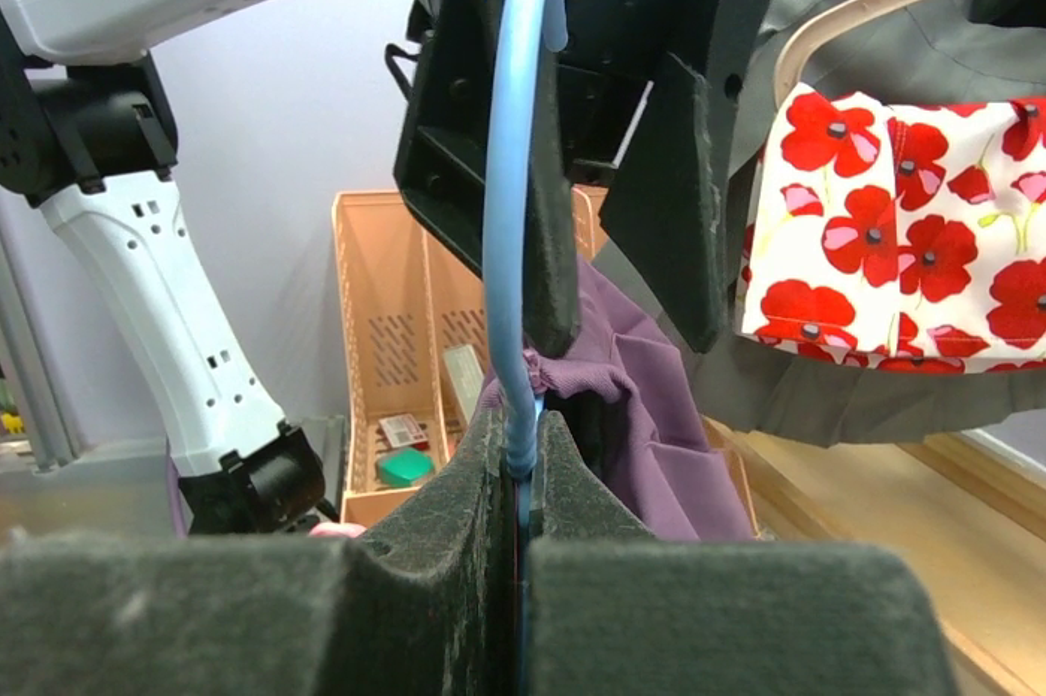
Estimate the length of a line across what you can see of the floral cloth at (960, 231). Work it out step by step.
Actual size ≈ 18.0 cm
Endpoints: (956, 373), (964, 104)
Size in pixels = √((964 - 956)² + (373 - 104)²) = 269 px
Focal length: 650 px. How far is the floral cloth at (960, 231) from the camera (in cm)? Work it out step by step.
Distance = focal length · actual size / size in pixels = 650 · 18.0 / 269 = 43.5 cm
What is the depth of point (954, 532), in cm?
58.6
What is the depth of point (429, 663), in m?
0.054
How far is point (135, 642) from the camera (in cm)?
3.1
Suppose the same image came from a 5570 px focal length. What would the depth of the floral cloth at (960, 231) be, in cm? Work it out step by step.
Distance = focal length · actual size / size in pixels = 5570 · 18.0 / 269 = 372.7 cm
